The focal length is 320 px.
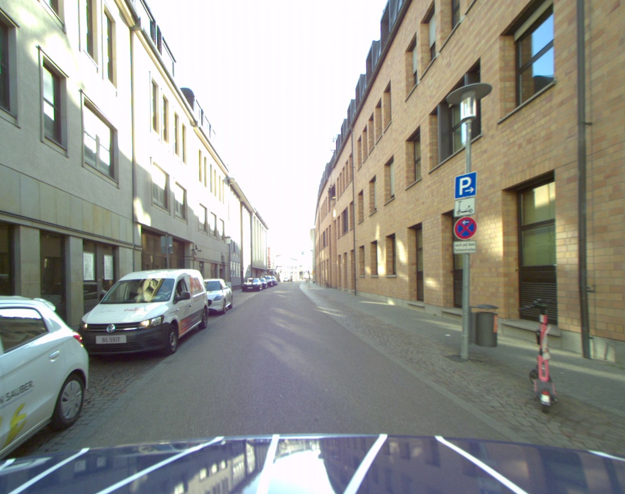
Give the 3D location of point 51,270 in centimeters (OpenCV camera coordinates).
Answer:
(-678, 60, 745)

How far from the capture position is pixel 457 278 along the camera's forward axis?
11.1m

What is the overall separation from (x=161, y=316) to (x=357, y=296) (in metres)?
19.1

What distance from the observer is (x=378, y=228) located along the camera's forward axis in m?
18.6

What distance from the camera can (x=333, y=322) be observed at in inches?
443

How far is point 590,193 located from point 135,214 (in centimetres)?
1373

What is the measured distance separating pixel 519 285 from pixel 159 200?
14580 mm

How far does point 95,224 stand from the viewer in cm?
954

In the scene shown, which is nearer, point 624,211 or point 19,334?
point 19,334

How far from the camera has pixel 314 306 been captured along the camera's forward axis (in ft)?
56.5

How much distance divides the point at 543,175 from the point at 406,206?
7.30 meters

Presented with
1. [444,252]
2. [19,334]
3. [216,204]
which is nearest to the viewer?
[19,334]

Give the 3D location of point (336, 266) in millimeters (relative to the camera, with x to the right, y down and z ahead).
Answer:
(2302, 2166, 34606)

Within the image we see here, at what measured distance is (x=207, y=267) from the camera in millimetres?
23888

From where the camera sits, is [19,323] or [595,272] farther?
[595,272]

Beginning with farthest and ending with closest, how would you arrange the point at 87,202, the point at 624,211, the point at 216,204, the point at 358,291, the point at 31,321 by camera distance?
1. the point at 216,204
2. the point at 358,291
3. the point at 87,202
4. the point at 624,211
5. the point at 31,321

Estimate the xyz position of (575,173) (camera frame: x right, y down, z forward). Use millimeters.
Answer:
(4691, -1274, 6508)

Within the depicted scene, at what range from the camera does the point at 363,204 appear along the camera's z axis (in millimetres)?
23551

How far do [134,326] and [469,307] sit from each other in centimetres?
887

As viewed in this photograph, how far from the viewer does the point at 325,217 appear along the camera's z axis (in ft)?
136

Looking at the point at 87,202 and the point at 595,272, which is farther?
the point at 87,202

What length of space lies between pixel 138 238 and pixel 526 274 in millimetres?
13325

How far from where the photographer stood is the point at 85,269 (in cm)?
906
